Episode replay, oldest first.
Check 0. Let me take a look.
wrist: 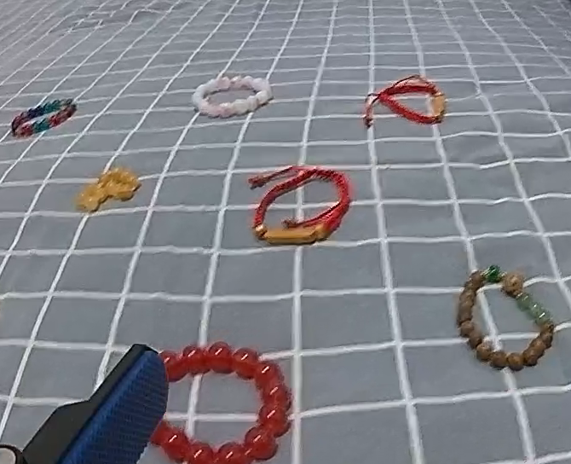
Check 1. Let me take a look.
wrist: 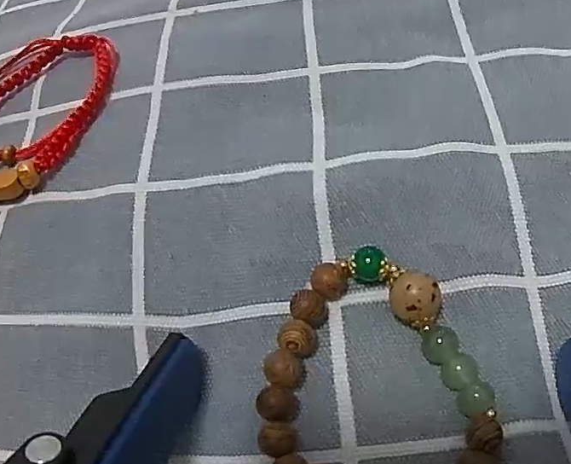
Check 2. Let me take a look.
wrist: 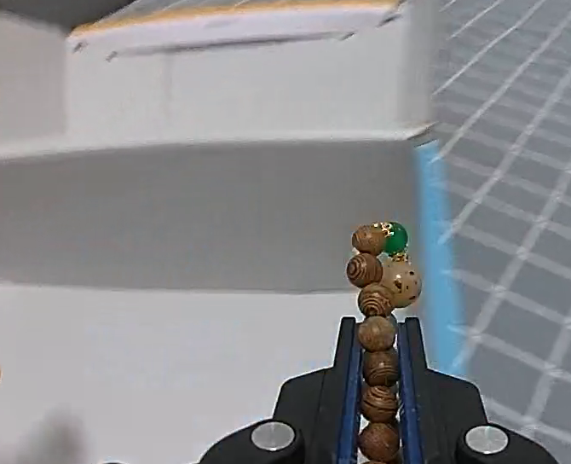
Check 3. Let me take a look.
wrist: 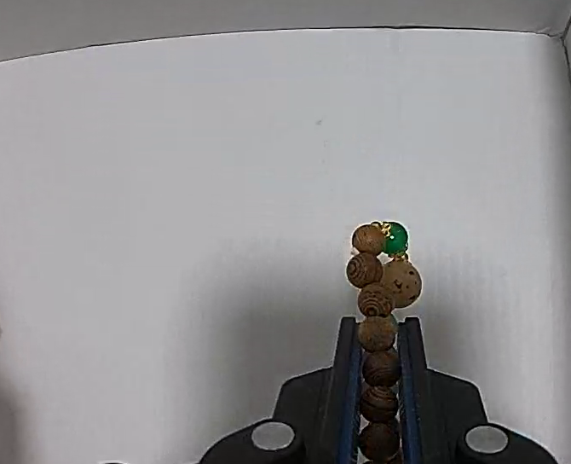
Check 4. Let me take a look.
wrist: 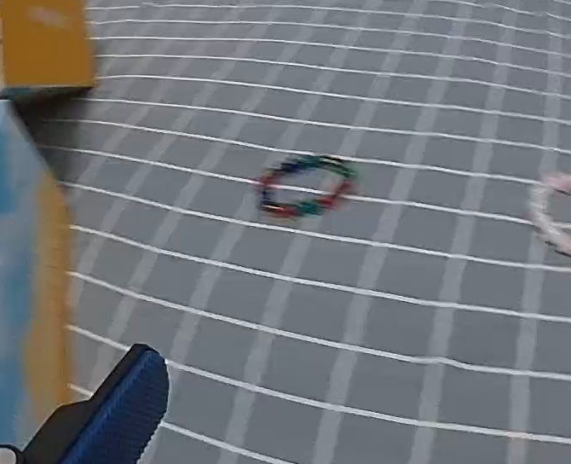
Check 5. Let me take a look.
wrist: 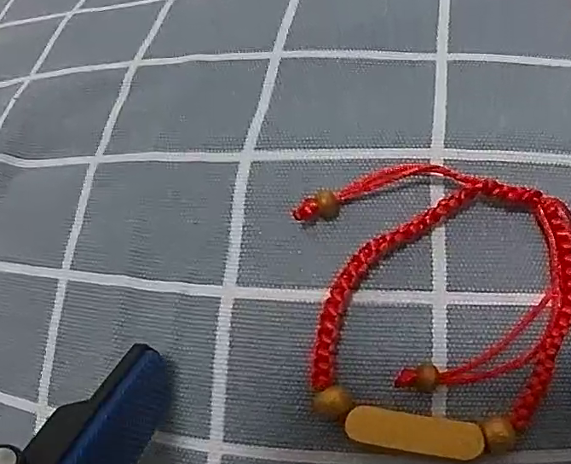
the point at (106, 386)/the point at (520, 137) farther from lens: the point at (520, 137)
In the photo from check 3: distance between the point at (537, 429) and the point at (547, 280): 51 mm
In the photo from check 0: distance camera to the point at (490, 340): 242 mm
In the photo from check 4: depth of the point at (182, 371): 304 mm
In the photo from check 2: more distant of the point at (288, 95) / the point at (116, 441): the point at (288, 95)
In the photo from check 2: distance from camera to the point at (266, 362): 300 mm
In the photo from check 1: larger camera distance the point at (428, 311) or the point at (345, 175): the point at (345, 175)
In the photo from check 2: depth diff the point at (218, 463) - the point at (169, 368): -238 mm
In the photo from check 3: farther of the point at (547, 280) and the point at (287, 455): the point at (547, 280)
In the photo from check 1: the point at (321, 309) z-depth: 116 mm
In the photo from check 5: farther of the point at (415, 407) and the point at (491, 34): the point at (491, 34)
